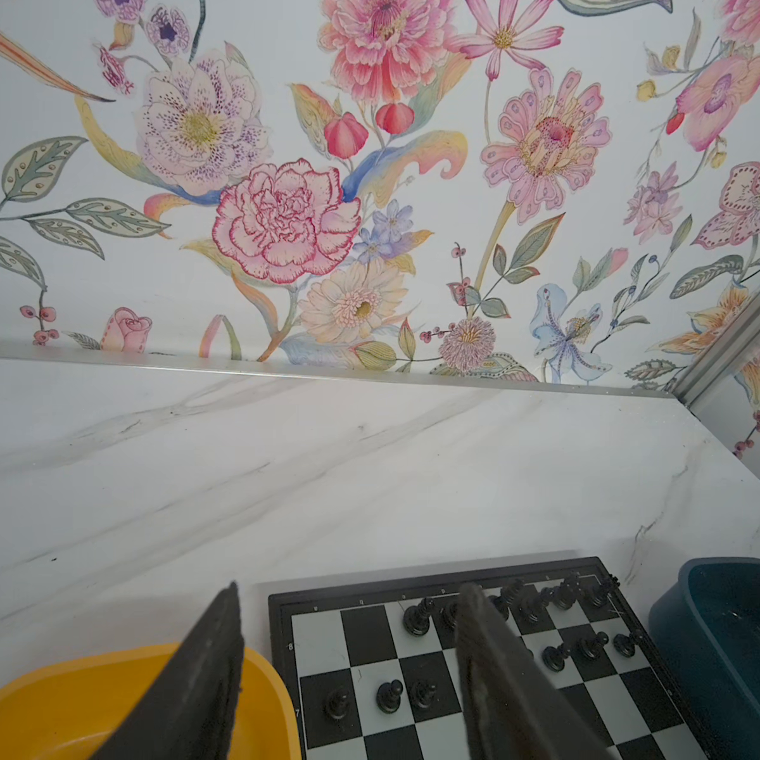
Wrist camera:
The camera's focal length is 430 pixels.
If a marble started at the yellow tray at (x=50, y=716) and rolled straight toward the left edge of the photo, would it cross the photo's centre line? no
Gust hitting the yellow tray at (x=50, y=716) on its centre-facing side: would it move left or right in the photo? left
